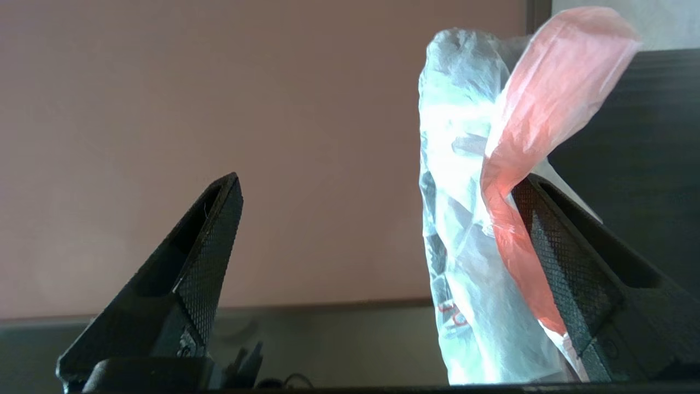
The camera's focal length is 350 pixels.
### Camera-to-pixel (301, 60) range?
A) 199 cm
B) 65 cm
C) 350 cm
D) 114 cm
B

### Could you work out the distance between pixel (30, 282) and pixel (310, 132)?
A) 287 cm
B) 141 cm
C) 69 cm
C

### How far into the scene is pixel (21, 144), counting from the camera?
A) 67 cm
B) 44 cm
A

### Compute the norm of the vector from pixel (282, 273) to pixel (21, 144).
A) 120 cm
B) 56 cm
B

